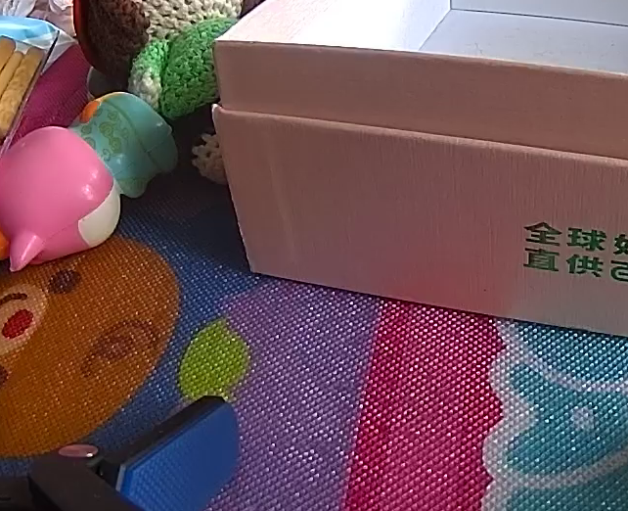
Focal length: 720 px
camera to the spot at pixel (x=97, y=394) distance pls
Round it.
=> 18 centimetres
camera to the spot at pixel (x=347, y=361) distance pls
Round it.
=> 17 centimetres
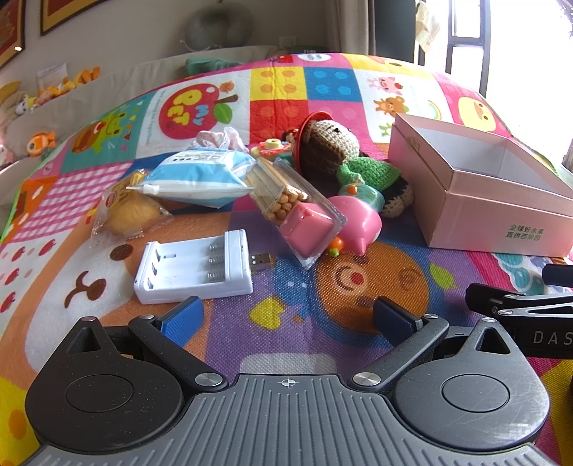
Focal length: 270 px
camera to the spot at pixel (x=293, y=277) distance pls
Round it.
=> 18 centimetres
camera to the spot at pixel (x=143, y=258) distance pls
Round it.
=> 17 centimetres
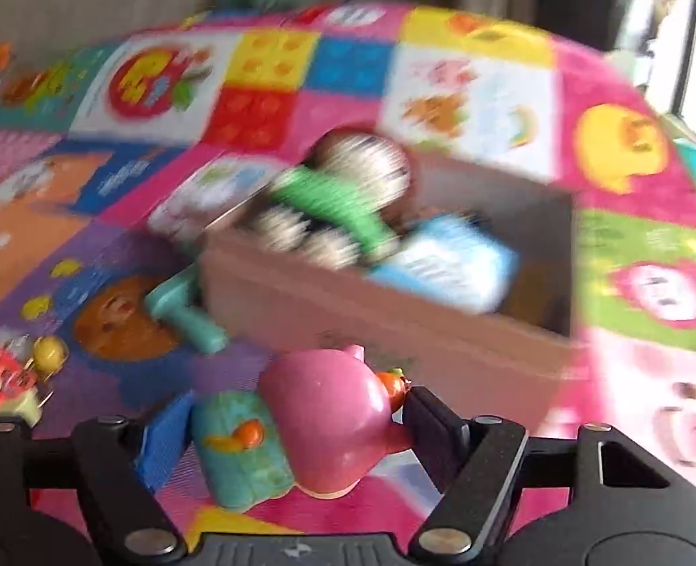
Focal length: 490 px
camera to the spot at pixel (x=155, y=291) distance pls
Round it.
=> 29 centimetres
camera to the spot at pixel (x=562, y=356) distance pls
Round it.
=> 21 centimetres
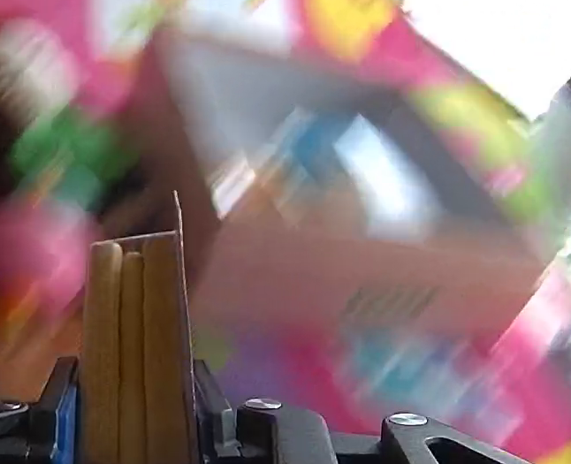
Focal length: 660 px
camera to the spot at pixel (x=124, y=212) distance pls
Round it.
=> 30 centimetres
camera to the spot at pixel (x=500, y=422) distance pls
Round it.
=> 32 centimetres
